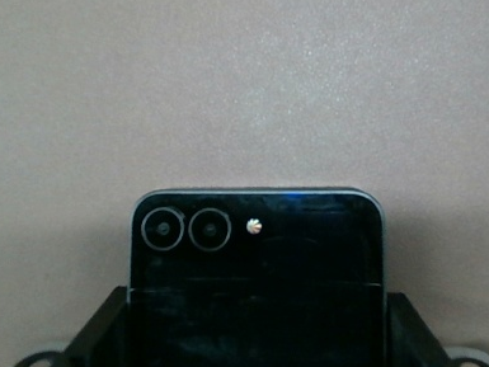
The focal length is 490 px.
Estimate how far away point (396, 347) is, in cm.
12.7
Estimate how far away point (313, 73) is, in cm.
15.2
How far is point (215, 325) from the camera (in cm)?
12.7
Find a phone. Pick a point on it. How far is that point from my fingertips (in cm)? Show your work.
Where the fingertips would meet: at (261, 305), depth ~ 16.4 cm
Phone: at (258, 299), depth ~ 12.7 cm
Ahead = object depth - fingertip depth = 12.7 - 16.4 = -3.7 cm
Right of the fingertips ~ 0.2 cm
Down from the fingertips ~ -1.6 cm
Distance = sqrt(ahead**2 + right**2 + down**2) = sqrt((-3.7)**2 + 0.2**2 + (-1.6)**2) = 4.0 cm
